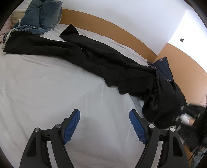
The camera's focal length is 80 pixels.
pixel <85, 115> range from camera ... 131 millimetres
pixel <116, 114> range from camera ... 164 millimetres
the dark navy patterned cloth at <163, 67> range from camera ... 816 millimetres
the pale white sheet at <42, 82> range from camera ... 127 millimetres
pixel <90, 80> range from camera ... 201 millimetres
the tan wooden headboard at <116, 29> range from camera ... 767 millimetres
